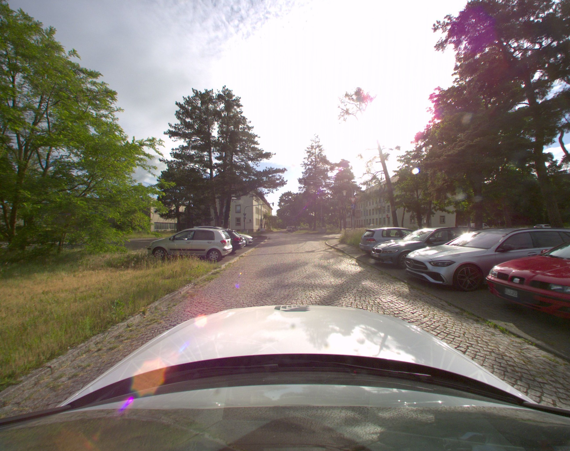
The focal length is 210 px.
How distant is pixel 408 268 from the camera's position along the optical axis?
6.00 m

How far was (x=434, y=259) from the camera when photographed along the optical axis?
5451 millimetres

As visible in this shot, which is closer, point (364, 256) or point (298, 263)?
point (298, 263)

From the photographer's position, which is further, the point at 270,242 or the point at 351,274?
the point at 270,242

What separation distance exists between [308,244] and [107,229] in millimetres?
14582

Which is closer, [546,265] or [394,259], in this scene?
[546,265]

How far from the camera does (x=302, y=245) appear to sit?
17952 mm

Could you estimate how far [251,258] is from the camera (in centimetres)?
1099

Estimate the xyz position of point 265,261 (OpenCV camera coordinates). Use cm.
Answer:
(-106, 169, 976)

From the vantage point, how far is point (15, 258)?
745 cm

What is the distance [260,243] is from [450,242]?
17703 millimetres

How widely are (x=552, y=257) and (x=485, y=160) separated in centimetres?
818

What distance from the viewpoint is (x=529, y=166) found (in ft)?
32.4

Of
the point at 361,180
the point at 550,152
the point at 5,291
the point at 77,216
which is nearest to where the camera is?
the point at 5,291

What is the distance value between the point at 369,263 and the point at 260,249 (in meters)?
9.08

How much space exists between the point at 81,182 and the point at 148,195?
2.32 metres

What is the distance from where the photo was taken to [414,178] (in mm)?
33401

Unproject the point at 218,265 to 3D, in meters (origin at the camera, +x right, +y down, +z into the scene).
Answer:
(-2.85, 1.61, 8.54)

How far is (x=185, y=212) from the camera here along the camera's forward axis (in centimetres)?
5166

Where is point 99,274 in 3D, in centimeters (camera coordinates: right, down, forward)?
(-617, 161, 695)

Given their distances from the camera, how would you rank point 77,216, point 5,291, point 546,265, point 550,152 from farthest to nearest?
point 550,152 → point 77,216 → point 5,291 → point 546,265

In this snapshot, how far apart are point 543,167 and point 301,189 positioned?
154 feet

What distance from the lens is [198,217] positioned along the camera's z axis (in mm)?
51377
